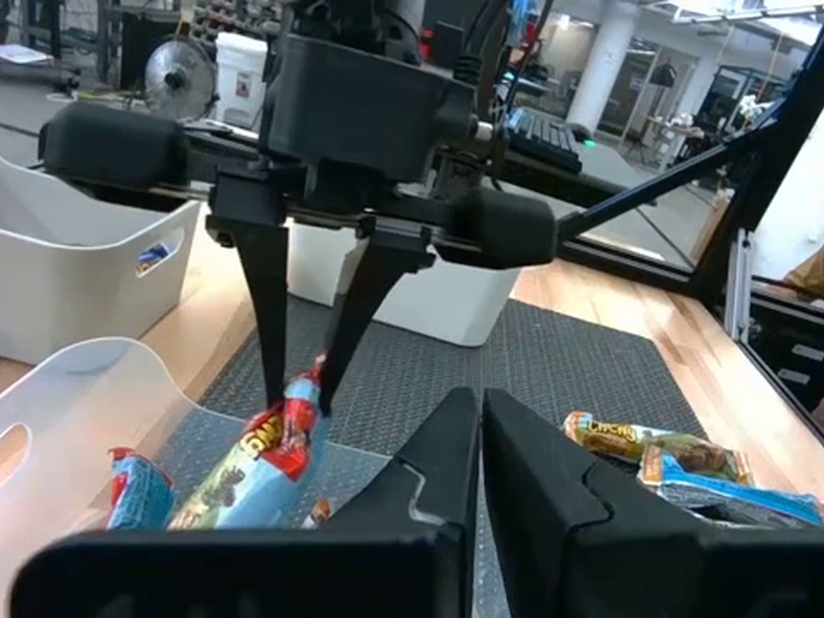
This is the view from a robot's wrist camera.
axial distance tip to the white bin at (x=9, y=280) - 0.18 meters
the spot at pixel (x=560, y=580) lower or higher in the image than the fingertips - lower
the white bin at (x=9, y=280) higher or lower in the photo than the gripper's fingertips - higher
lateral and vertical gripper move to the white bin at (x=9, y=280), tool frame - 0.23 meters left; 0.03 meters down
